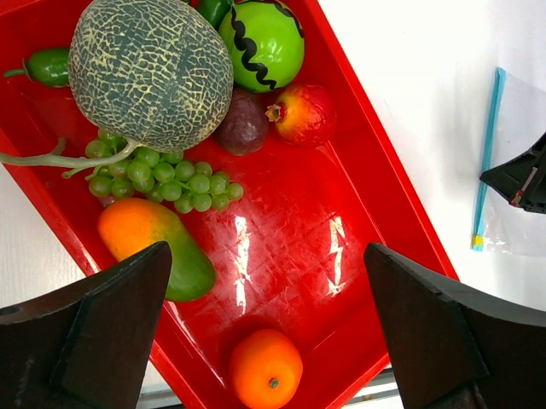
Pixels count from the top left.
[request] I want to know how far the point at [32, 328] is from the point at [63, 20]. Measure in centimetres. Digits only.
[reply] 29
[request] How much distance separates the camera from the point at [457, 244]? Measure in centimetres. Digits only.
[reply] 46
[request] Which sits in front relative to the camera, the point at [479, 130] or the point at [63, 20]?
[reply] point at [63, 20]
